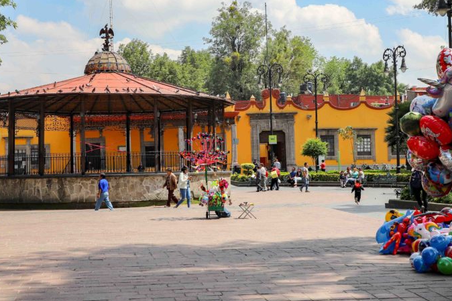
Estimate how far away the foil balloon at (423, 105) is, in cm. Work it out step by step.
Endpoints: (411, 100), (432, 107)
True size ≈ 30.6 cm
Size in pixels = √((432 - 411)² + (107 - 100)²) = 22 px
Focal length ≈ 630 px
Depth = focal length × true size / size in pixels = 630 × 30.6 / 22 = 876.3 cm
